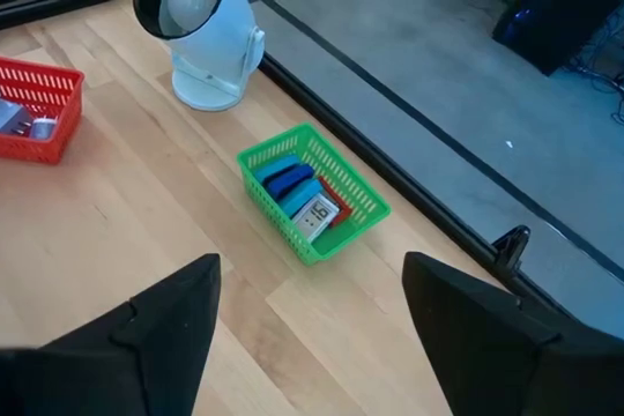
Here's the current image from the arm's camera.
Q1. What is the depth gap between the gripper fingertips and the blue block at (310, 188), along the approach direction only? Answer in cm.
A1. 32.2 cm.

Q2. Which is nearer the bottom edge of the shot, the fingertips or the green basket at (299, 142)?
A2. The fingertips.

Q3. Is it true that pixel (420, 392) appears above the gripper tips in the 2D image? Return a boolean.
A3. False.

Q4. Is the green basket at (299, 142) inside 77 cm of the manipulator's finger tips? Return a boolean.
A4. True

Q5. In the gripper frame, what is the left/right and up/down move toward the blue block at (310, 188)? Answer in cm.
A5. Right: 2.2 cm, down: 8.0 cm.

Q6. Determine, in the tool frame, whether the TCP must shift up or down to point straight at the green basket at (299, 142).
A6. Down.

